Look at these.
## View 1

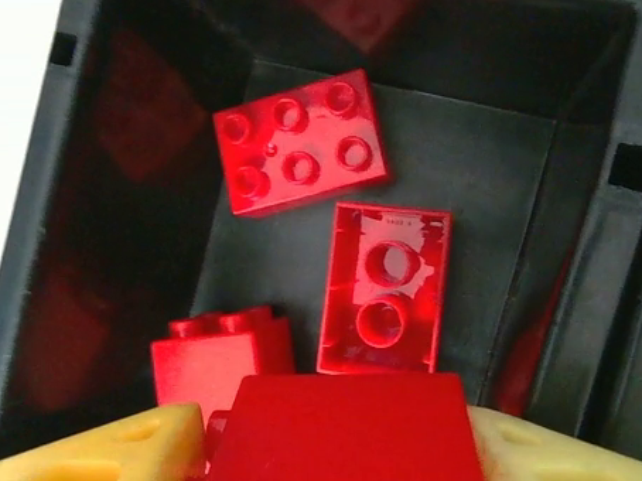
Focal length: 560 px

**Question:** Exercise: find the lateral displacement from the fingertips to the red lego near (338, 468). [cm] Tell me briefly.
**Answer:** It's 0.1 centimeters to the right.

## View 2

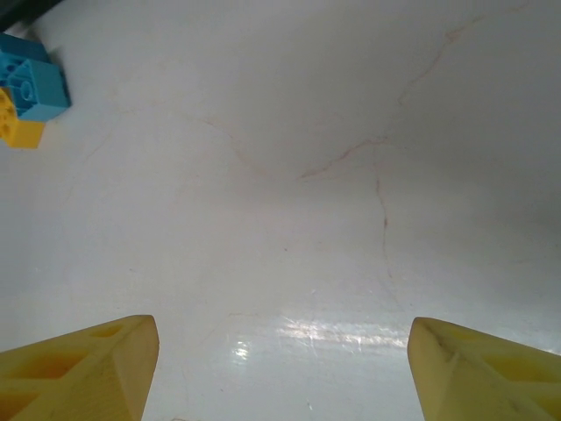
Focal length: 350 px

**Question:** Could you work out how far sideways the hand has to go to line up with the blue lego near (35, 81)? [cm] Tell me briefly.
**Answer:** I'd say 16.5 centimeters to the left.

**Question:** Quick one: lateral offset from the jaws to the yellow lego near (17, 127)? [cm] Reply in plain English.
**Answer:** 19.6 centimeters to the left to line up with the yellow lego near (17, 127).

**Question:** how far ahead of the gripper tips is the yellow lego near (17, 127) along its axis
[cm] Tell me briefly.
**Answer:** 18.2 centimeters.

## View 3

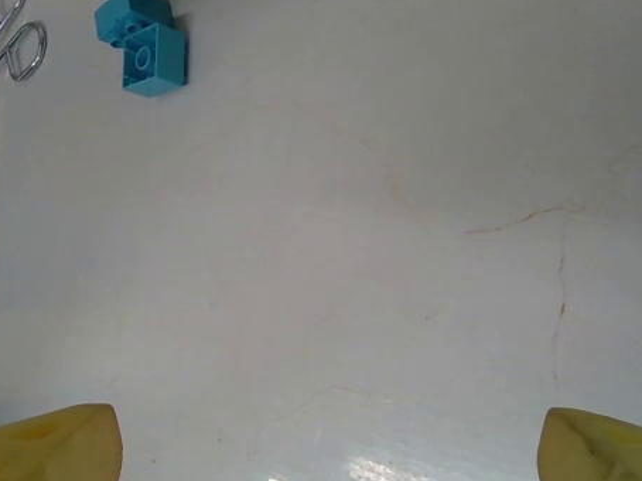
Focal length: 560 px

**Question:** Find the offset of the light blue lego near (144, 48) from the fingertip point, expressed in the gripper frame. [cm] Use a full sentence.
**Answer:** It's 10.4 centimeters to the left, 2.6 centimeters up and 25.7 centimeters forward.

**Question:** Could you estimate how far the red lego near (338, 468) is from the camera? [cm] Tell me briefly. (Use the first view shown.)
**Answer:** Somewhere near 7.3 centimeters.

